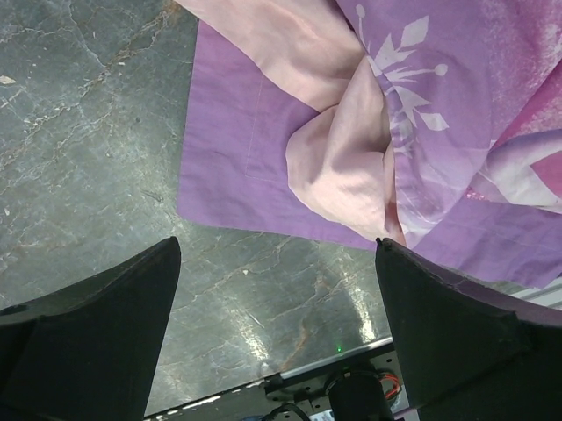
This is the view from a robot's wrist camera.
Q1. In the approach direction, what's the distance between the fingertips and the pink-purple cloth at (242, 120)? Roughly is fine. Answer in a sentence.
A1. Moving straight along its axis, the tool tip reaches the level of the pink-purple cloth at (242, 120) after 13 cm.

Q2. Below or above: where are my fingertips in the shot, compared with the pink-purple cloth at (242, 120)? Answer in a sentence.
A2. The fingertips appear below the pink-purple cloth at (242, 120) in the shot.

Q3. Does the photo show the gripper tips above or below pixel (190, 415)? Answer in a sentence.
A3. The gripper tips appear above pixel (190, 415) in the photo.

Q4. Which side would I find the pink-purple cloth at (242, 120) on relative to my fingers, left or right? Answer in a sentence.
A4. Relative to the gripper, the pink-purple cloth at (242, 120) is on the left.

